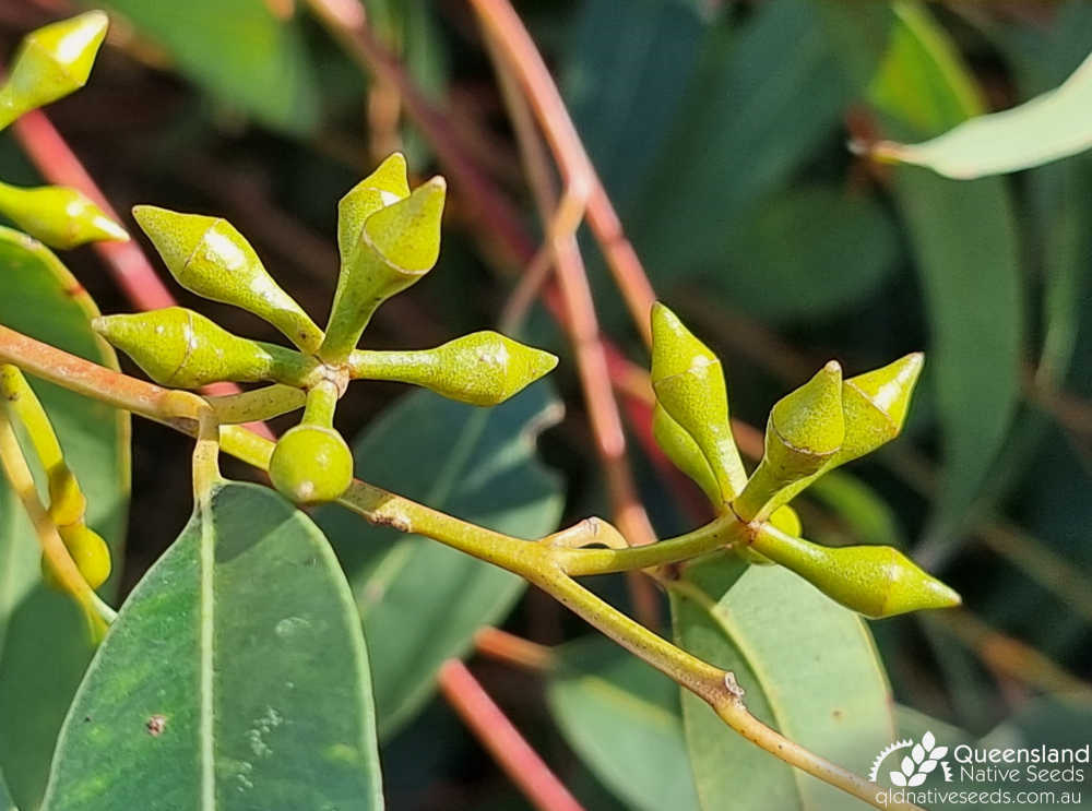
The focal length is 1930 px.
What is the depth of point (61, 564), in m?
0.156
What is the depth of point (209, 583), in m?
0.147
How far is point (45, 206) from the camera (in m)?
0.163
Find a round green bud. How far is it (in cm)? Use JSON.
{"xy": [311, 465], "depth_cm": 13.3}
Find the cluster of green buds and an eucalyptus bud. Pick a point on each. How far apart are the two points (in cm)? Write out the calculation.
Cluster of green buds: at (317, 356), depth: about 14.2 cm
Eucalyptus bud: at (194, 350), depth: about 13.8 cm
Gap in the image plane: about 0.8 cm
Depth gap = 14.2 - 13.8 = 0.4 cm
Total distance = sqrt(gap in the image plane^2 + depth gap^2) = sqrt(0.8^2 + 0.4^2) = 0.9 cm
